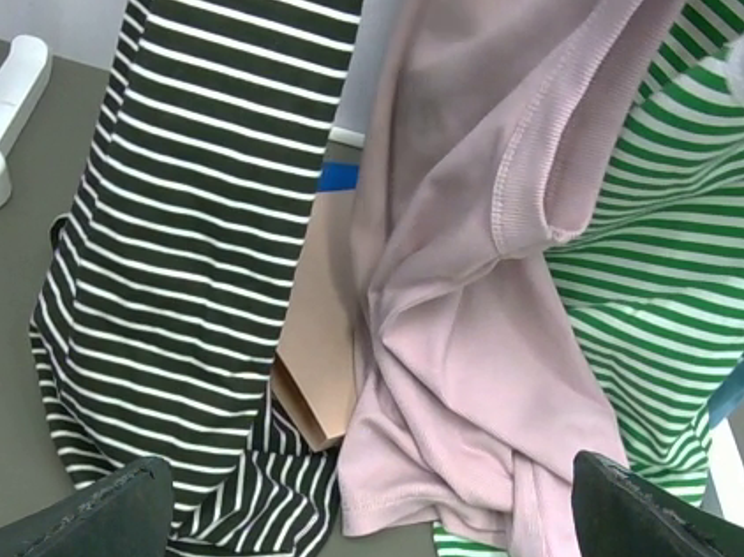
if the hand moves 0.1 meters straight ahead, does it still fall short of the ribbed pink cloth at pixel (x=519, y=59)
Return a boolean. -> True
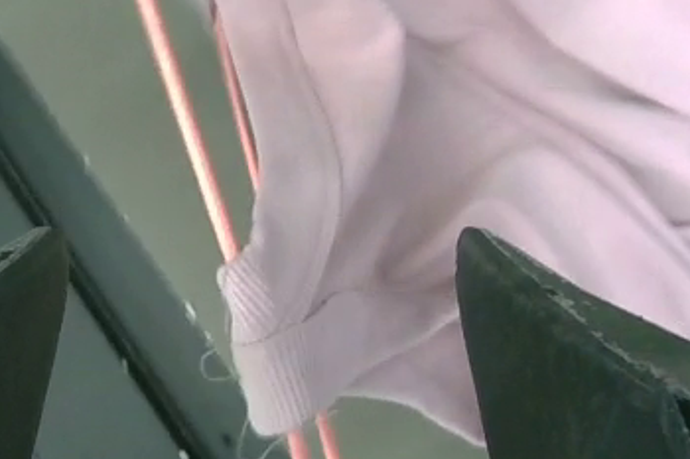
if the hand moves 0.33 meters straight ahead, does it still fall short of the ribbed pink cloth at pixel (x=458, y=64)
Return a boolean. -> False
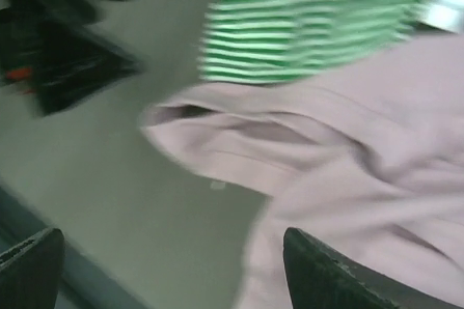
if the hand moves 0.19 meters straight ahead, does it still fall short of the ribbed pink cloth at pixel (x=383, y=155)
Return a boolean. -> False
